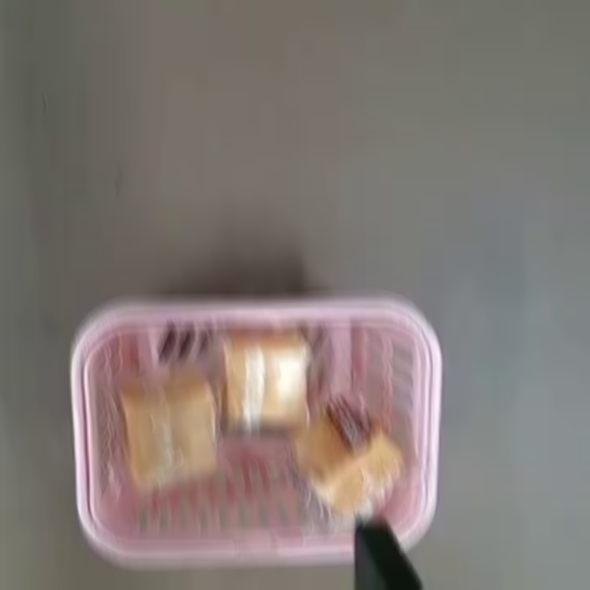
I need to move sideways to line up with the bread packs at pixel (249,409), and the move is 4.0 cm right.
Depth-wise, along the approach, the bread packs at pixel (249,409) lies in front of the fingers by 36.6 cm.
